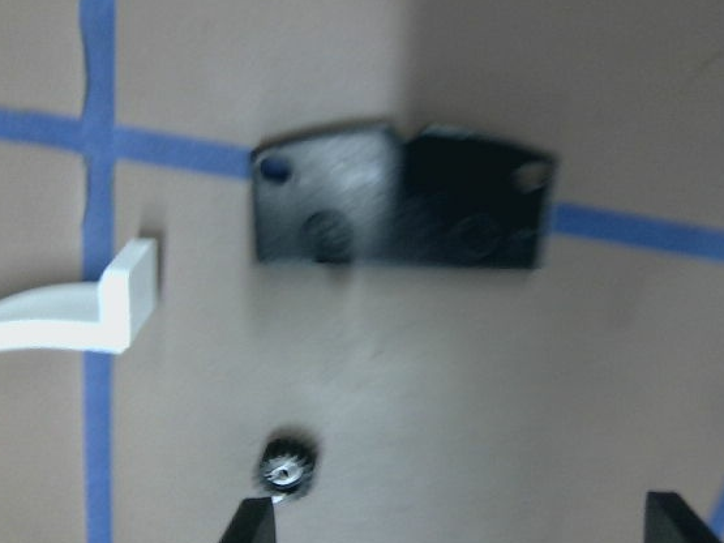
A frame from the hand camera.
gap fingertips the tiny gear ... 3 inches
